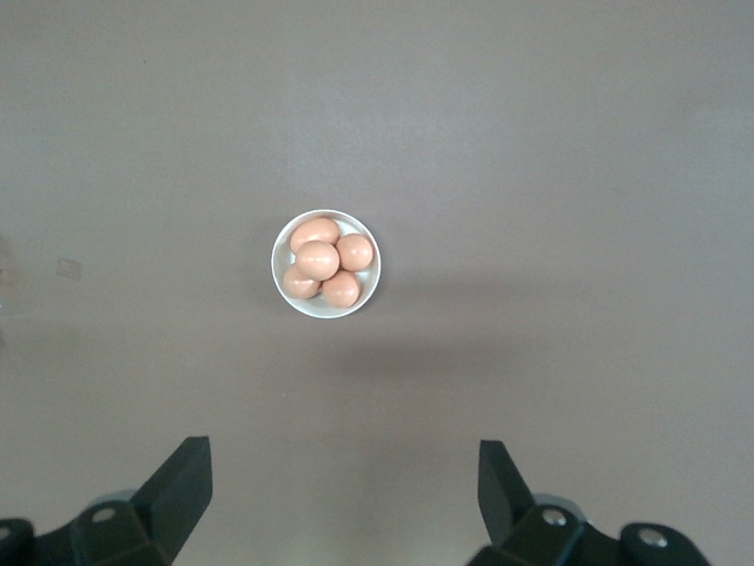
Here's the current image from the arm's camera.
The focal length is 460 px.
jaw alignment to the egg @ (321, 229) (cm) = 5.0 to the left, then 8.1 up
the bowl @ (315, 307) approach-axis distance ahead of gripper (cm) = 34.8
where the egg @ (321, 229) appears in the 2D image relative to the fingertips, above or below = above
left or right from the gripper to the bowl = left
